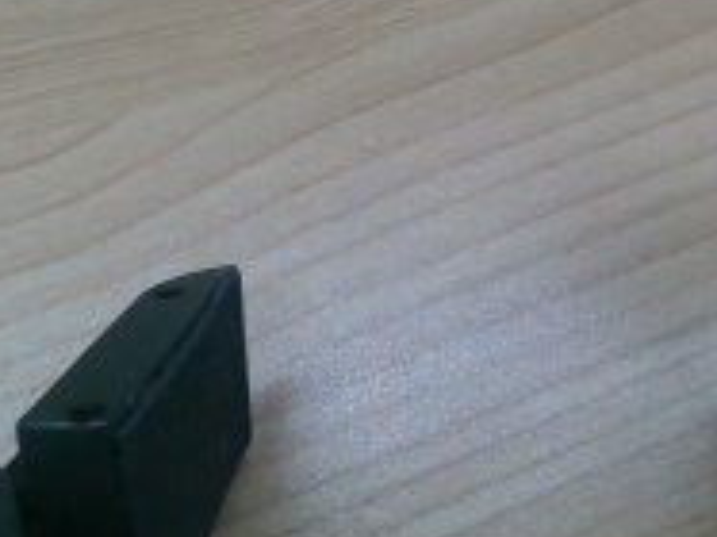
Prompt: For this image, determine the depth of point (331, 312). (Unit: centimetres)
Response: It's roughly 11.7 cm from the lens.

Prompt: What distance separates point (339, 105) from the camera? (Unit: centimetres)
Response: That's 13.5 cm.

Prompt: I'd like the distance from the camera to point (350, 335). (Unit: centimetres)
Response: I'd estimate 11.5 cm.

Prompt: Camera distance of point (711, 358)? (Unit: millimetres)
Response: Point (711, 358) sits about 109 mm away.

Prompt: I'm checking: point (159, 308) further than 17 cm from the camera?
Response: no

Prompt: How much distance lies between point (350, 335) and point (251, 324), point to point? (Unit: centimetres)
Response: I'd say 1.4 cm.

